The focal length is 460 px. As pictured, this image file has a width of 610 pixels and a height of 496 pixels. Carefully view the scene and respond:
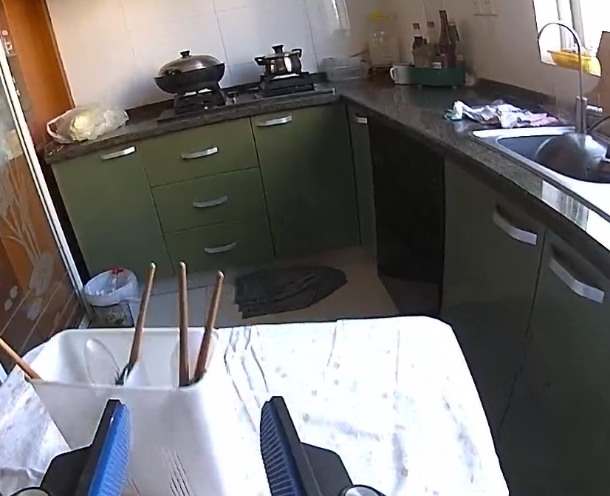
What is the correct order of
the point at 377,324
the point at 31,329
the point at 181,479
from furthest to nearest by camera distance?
1. the point at 31,329
2. the point at 377,324
3. the point at 181,479

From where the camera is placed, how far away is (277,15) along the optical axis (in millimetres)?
2161

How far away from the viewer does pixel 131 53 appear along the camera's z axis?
209.4cm

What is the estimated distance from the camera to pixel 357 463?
14.85 inches

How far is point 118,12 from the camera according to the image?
1987 millimetres

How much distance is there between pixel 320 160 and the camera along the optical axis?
76.26 inches

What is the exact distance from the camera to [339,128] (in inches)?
74.18

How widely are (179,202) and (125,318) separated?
0.56 m

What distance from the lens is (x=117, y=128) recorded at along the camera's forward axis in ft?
6.15

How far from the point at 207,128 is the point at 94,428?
64.71 inches

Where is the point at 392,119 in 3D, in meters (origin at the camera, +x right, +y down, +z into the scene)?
(0.264, -0.369, 1.269)

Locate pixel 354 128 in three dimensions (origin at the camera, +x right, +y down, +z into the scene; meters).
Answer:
(0.215, -0.476, 1.796)

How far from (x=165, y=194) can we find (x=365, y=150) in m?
0.85

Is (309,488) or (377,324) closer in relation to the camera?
(309,488)

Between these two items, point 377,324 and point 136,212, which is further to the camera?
point 136,212

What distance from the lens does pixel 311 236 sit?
209.8 centimetres

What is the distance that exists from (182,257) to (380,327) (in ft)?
5.28

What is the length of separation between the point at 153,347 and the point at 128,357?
1.03 inches

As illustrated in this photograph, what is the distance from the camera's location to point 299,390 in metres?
0.47

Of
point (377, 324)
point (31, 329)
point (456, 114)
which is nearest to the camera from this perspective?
point (377, 324)

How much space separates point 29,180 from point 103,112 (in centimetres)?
45.4

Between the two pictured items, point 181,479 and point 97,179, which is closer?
point 181,479

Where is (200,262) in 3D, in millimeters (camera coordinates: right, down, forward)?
(-480, 66, 2059)
